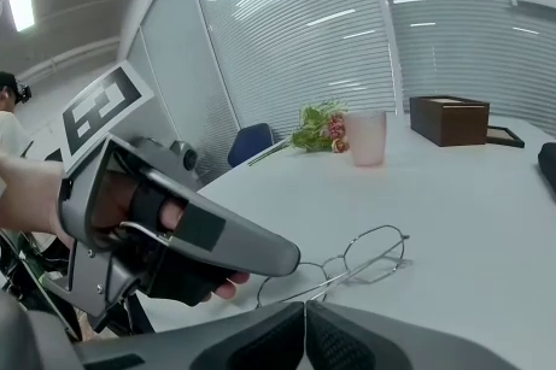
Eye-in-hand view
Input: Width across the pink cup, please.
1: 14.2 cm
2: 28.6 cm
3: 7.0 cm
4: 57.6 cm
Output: 3
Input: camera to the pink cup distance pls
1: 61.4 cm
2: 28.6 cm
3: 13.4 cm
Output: 2
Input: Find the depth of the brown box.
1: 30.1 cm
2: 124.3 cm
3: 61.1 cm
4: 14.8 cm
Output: 1
